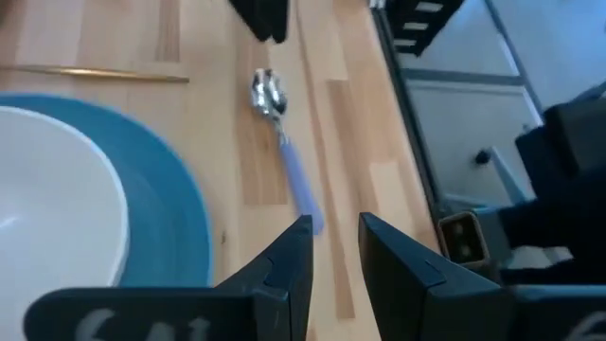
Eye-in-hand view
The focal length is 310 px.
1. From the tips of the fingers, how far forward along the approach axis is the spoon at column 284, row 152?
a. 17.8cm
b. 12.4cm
a
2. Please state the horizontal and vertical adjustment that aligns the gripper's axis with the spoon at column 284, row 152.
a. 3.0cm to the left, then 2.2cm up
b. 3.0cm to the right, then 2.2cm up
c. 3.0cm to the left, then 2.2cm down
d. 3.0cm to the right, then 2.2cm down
c
